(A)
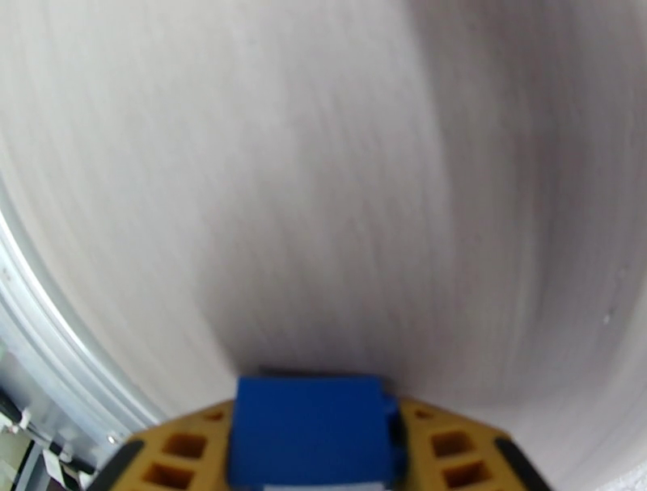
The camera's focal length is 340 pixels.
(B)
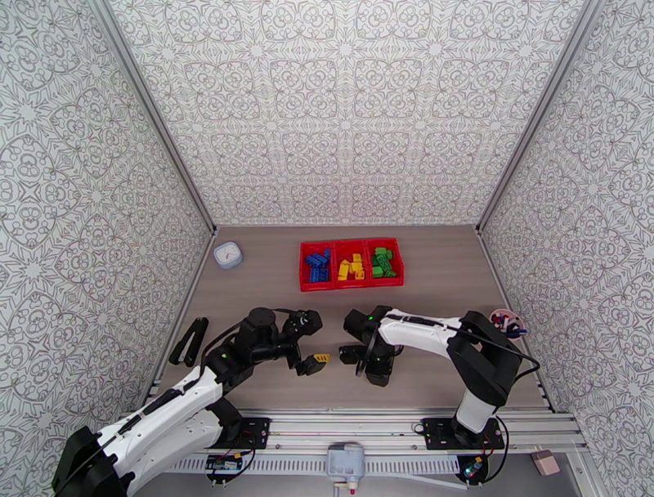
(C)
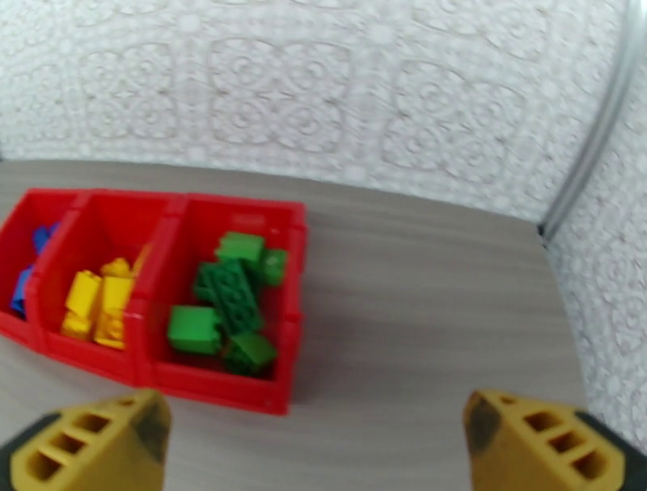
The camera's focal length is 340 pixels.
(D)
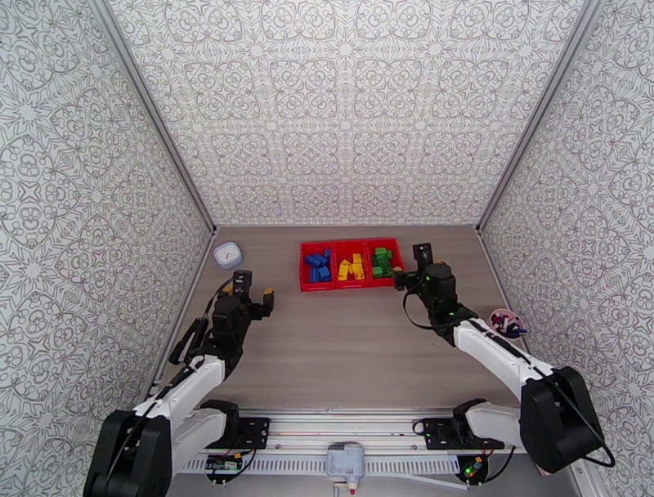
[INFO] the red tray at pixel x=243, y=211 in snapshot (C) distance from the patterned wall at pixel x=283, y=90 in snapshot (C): 19 centimetres
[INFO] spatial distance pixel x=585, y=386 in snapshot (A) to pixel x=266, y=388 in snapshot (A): 12 centimetres
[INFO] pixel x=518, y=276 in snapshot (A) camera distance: 6 centimetres
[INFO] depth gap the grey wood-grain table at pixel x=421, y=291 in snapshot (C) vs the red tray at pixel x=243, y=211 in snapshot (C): 5 centimetres
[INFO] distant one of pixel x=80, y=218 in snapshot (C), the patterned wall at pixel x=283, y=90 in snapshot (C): The patterned wall at pixel x=283, y=90 in snapshot (C)
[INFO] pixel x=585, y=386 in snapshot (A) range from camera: 9 centimetres
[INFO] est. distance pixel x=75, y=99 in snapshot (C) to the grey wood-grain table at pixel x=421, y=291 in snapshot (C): 61 centimetres
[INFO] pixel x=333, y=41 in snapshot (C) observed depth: 35 centimetres
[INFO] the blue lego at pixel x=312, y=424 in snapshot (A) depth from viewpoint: 7 centimetres
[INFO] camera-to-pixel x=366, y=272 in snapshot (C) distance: 37 centimetres
